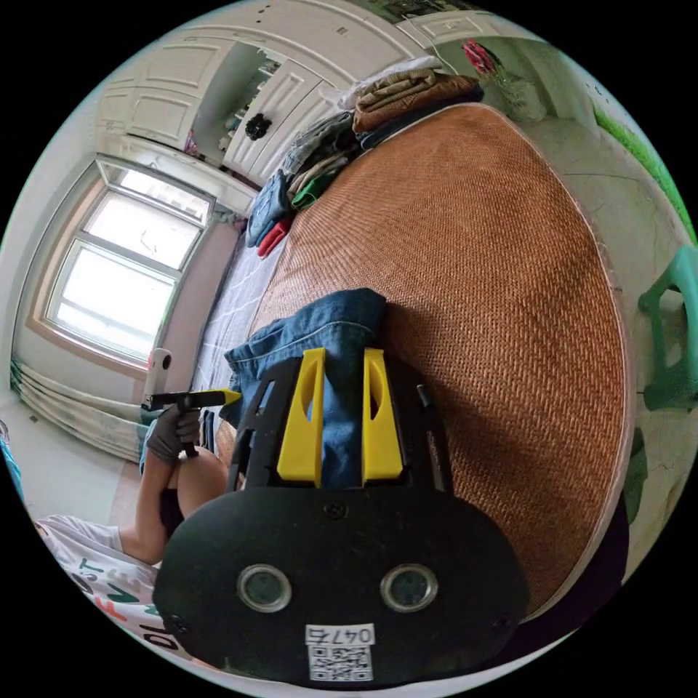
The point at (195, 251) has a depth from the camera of 1568mm.
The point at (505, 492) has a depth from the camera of 89mm.
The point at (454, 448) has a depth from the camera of 123mm.
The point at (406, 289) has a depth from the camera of 200mm.
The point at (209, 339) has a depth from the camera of 1348mm.
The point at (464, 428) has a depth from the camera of 123mm.
